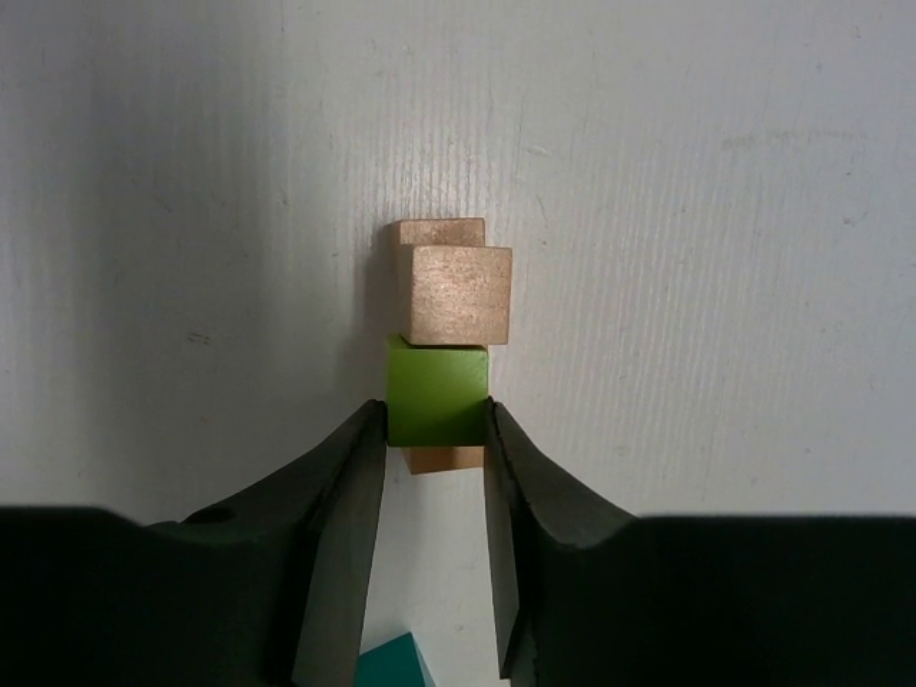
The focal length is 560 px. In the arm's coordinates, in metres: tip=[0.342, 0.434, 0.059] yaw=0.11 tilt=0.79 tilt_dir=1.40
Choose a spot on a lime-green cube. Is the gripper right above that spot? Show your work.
Lime-green cube: at (437, 382)
Spot straight below the gripper: (434, 414)
Gap right in the image ≈ -0.001 m
Gap up in the image ≈ 0.011 m
Image right, in the arm's axes = (cos(yaw), sin(yaw)) = (cos(0.11), sin(0.11)) = (0.994, 0.110)
Image up, in the arm's axes = (-sin(yaw), cos(yaw)) = (-0.110, 0.994)
Move = gap right × image right + gap up × image up = -0.001 × (0.994, 0.110) + 0.011 × (-0.110, 0.994) = (-0.002, 0.011) m
Goal = tip + move = (0.342, 0.434) + (-0.002, 0.011) = (0.340, 0.445) m
Distance to move = √((-0.002)² + 0.011²) = 0.011 m
Lined up (within 0.02 m)? 0.011 < 0.02, so yes
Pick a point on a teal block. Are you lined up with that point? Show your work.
Teal block: at (395, 664)
Spot straight below the gripper: (434, 414)
Gap right in the image ≈ -0.007 m
Gap up in the image ≈ -0.096 m
Image right, in the arm's axes = (cos(yaw), sin(yaw)) = (cos(0.11), sin(0.11)) = (0.994, 0.110)
Image up, in the arm's axes = (-sin(yaw), cos(yaw)) = (-0.110, 0.994)
Move = gap right × image right + gap up × image up = -0.007 × (0.994, 0.110) + (-0.096) × (-0.110, 0.994) = (0.004, -0.096) m
Goal = tip + move = (0.342, 0.434) + (0.004, -0.096) = (0.346, 0.338) m
Distance to move = √(0.004² + (-0.096)²) = 0.096 m
Lined up (within 0.02 m)? 0.096 ≥ 0.02, so no
